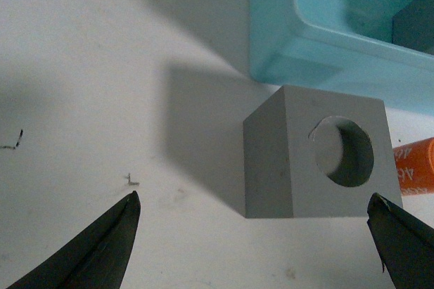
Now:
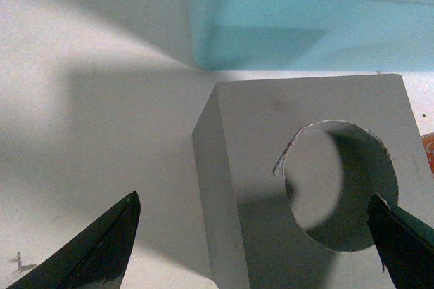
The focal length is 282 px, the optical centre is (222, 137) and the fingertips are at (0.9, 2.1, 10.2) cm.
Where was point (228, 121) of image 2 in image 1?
[288, 104]
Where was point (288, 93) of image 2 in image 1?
[320, 97]
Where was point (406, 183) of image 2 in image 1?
[378, 160]
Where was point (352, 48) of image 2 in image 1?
[354, 82]
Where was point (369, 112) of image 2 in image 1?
[363, 117]
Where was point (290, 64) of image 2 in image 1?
[317, 84]
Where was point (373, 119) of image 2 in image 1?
[364, 121]
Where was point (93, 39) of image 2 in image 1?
[186, 48]
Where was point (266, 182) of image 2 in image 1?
[304, 140]
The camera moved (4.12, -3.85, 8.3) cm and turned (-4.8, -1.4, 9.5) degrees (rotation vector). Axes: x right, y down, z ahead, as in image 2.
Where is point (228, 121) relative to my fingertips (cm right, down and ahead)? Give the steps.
Match in image 1: (288, 104)
Lens distortion: small
Corrected for the turn = (288, 104) rotated by (4.8, 1.4, -9.5) degrees = (288, 68)
Disparity in x = 288 - 228 = 60 px
Pixels from centre = 288 - 222 = 66 px
Depth = (focal length * move right - pixels from centre * move ahead) / disparity = (282 * 4.12 - 66 * 8.3) / 60 = (1161.84 - 547.8) / 60 = 614.04 / 60 = 10.2 cm
Right of the camera = (x - centre x) * depth / focal length = (228 - 222) * 10.2 / 282 = 0.2 cm
Down from the camera = (y - centre y) * depth / focal length = (121 - 137) * 10.2 / 282 = -0.6 cm
Offset = (right, down, depth) - fingertips = (0.2, -0.6, 10.2) - (0.9, 2.1, 10.2) = (-0.7, -2.7, 0.0) cm
Would closing now pinch that exact spot? no
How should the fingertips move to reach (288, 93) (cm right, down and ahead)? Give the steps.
Match in image 1: (320, 97)
Lens distortion: small
Corrected for the turn = (320, 97) rotated by (4.8, 1.4, -9.5) degrees = (319, 55)
Disparity in y = 55 - 93 = -38 px
Pixels from centre = 55 - 137 = -82 px
Depth = (focal length * move down - pixels from centre * move ahead) / disparity = (282 * (-3.85) - (-82) * 8.3) / (-38) = (-1085.7 - (-680.6)) / (-38) = -405.1 / (-38) = 10.7 cm
Right of the camera = (x - centre x) * depth / focal length = (288 - 222) * 10.7 / 282 = 2.5 cm
Down from the camera = (y - centre y) * depth / focal length = (93 - 137) * 10.7 / 282 = -1.7 cm
Offset = (right, down, depth) - fingertips = (2.5, -1.7, 10.7) - (0.9, 2.1, 10.2) = (1.6, -3.8, 0.5) cm
Would closing now pinch that exact spot? no
